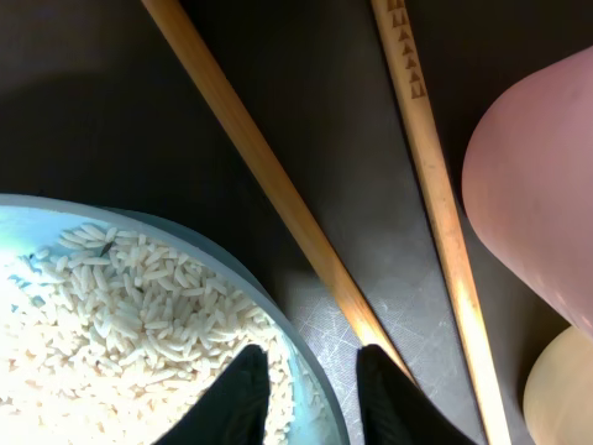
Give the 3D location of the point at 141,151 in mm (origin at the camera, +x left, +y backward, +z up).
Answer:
(41, -108, 19)

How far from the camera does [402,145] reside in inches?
4.39

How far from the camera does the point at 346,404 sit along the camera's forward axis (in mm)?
129

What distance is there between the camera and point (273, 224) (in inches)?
4.49

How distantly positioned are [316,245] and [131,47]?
0.07 meters

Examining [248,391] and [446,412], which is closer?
[248,391]

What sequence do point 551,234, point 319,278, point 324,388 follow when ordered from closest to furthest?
1. point 551,234
2. point 324,388
3. point 319,278

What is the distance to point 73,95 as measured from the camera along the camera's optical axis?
10.3 centimetres

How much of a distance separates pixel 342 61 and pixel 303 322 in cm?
7.5

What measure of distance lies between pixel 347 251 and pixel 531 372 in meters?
0.07

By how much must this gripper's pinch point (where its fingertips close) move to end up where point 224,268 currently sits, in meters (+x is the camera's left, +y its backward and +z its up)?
(0.019, -0.001, 0.023)

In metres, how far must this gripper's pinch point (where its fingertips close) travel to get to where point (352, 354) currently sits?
0.03

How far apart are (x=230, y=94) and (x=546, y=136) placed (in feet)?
0.24

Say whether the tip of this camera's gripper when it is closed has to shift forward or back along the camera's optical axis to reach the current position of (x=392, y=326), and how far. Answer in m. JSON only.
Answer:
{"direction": "forward", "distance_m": 0.029}

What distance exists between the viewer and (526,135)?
0.263ft

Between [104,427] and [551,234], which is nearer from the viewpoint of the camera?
[551,234]

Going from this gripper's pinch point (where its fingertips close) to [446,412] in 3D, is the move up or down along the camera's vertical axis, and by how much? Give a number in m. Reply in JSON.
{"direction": "down", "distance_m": 0.030}

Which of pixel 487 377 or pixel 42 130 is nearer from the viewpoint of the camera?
pixel 42 130

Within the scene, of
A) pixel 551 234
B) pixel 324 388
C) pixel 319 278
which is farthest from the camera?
pixel 319 278

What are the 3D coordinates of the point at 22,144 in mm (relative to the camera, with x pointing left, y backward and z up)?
(71, -105, 20)

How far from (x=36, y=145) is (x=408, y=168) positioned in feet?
0.33

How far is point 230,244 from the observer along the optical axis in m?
0.12

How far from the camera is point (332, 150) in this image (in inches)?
4.34

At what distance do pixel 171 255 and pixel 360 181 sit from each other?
55 millimetres

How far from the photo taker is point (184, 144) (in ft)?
0.35

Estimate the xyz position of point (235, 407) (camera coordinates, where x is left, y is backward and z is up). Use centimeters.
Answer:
(1.1, -6.9, -3.2)

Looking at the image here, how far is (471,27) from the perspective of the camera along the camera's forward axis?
0.347 ft
